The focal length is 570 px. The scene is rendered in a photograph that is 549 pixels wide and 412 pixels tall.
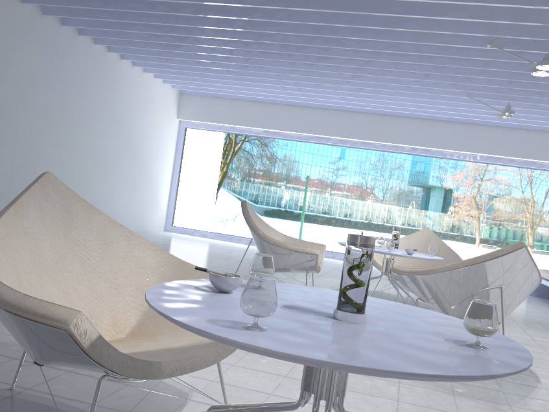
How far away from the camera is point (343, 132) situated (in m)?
9.47

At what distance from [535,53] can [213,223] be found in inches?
297

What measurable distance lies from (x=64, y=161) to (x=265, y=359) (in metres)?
5.19

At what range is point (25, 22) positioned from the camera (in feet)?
20.2

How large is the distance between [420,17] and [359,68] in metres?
2.20

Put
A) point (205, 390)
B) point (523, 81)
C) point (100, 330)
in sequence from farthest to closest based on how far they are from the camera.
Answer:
point (523, 81) > point (205, 390) > point (100, 330)

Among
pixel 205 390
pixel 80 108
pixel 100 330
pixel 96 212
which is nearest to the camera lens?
pixel 100 330

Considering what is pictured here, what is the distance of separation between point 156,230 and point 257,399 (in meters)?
8.02

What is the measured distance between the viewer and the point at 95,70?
297 inches

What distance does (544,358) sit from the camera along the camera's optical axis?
3816 millimetres

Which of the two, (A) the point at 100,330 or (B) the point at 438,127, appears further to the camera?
(B) the point at 438,127

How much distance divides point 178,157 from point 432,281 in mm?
7416

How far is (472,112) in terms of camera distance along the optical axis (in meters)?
8.31

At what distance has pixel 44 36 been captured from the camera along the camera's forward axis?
21.2 ft

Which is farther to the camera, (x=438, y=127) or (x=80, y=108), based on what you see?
(x=438, y=127)

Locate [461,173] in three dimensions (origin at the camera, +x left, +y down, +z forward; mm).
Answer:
(-3471, -595, 10709)

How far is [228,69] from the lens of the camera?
7738 mm

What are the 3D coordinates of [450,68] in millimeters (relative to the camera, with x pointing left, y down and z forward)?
(-1932, -1513, 6368)

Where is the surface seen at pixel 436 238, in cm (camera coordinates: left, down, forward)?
(-159, 32, 563)

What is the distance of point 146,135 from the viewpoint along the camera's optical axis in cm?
914

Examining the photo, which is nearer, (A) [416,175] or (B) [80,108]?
(B) [80,108]

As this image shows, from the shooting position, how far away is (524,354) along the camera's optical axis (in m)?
1.14

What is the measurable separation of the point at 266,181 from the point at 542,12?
7464mm
